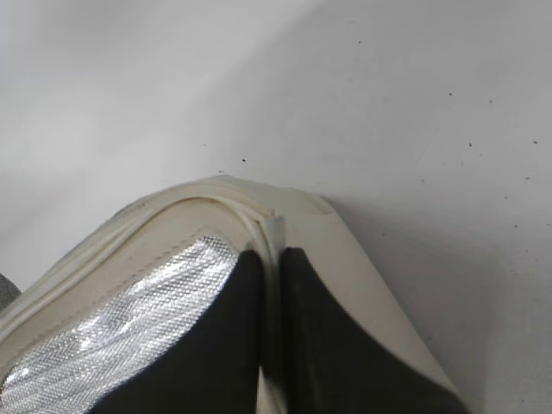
* **sensor-to-spot at (525, 335) distance:** 22.2cm
* **deeper object, the spot at (485, 99) vs the spot at (153, 26):** the spot at (153, 26)
* **farther of the spot at (333, 299) and the spot at (393, 109):** the spot at (393, 109)
